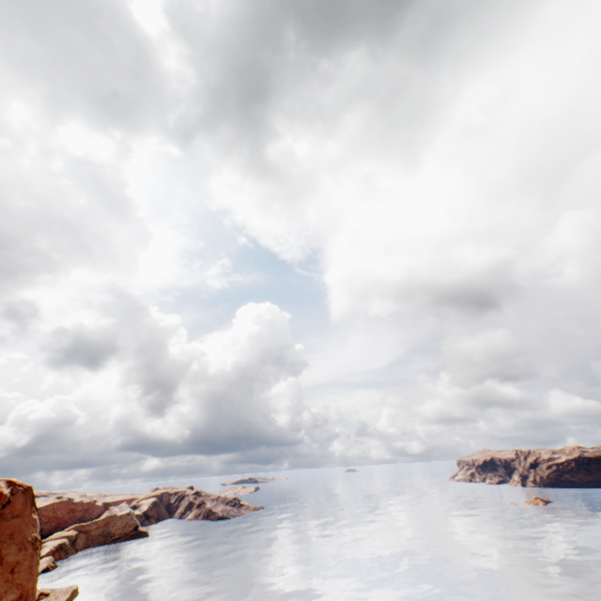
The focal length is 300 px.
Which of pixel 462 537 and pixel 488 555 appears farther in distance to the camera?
pixel 462 537

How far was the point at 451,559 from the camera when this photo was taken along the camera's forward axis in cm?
5803

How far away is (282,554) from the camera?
6806 cm

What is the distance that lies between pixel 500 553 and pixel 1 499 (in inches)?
3252

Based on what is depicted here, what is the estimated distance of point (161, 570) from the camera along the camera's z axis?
63.4m

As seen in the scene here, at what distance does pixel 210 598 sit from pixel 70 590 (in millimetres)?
25174

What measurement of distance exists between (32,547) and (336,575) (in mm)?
47310

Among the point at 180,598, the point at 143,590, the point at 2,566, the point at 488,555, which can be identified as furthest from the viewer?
the point at 488,555

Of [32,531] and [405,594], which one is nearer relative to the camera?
[32,531]

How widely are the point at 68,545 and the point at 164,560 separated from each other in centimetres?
3137

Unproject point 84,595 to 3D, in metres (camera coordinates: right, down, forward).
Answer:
(-38.26, 52.43, 53.34)

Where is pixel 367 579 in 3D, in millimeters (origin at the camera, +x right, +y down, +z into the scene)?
(11514, 47908, 51531)

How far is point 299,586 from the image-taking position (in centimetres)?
5078

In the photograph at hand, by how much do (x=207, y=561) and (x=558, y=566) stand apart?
223ft

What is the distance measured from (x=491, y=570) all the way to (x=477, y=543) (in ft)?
56.7

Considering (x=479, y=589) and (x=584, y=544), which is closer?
(x=479, y=589)

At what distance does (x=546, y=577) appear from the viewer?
4778 centimetres

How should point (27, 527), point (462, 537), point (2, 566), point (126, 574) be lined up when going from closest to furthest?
1. point (2, 566)
2. point (27, 527)
3. point (126, 574)
4. point (462, 537)

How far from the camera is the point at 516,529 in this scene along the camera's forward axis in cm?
7431

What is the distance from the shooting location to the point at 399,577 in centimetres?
5138

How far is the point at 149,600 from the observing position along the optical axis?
1951 inches

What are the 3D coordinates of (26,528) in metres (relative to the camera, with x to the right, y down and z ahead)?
(-34.05, 28.32, 37.38)

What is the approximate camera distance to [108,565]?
68938 millimetres
